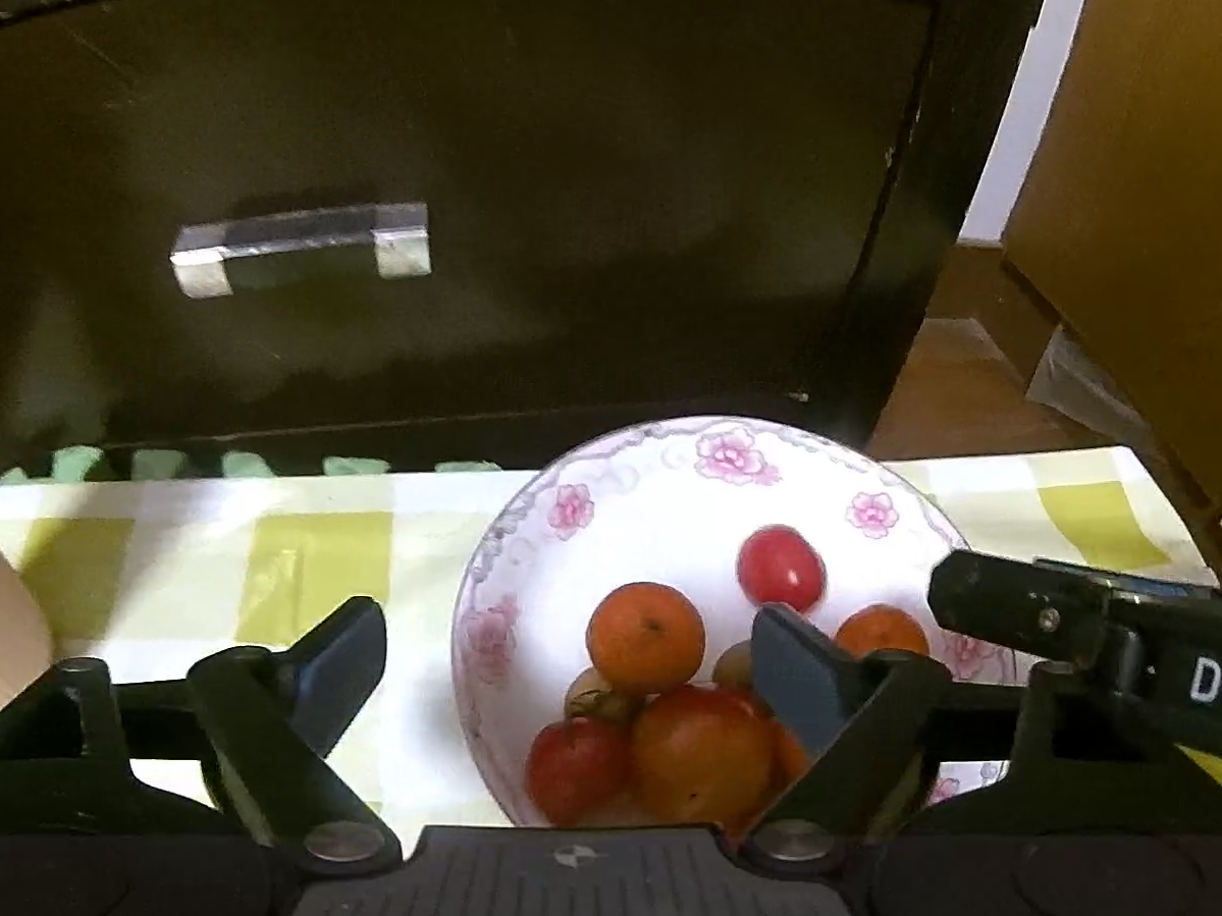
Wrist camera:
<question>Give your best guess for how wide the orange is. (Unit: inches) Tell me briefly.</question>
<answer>Around 1.4 inches, I'd say.</answer>
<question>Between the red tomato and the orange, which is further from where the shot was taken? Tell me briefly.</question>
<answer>I think the red tomato.</answer>
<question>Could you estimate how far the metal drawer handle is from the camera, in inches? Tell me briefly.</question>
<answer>That's 9.6 inches.</answer>
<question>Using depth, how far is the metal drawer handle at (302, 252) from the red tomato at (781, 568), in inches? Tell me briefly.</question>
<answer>Close to 7.7 inches.</answer>
